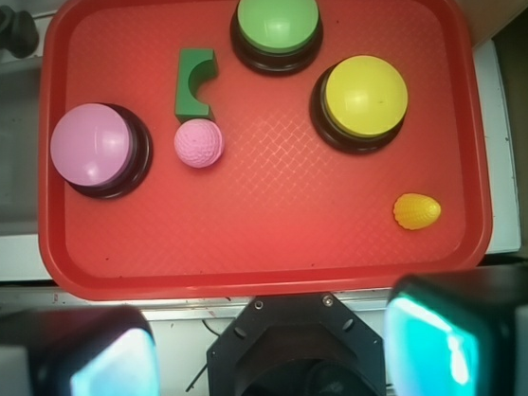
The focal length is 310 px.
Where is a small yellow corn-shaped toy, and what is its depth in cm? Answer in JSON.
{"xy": [416, 210], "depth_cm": 26.7}
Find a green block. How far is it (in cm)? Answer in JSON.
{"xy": [197, 62], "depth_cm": 26.2}
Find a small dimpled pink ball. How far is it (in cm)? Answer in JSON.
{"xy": [199, 139], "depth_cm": 25.1}
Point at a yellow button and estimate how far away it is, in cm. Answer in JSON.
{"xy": [366, 92], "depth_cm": 25.8}
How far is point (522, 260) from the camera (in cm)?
30.2
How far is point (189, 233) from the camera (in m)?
0.286
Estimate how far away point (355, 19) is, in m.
0.301
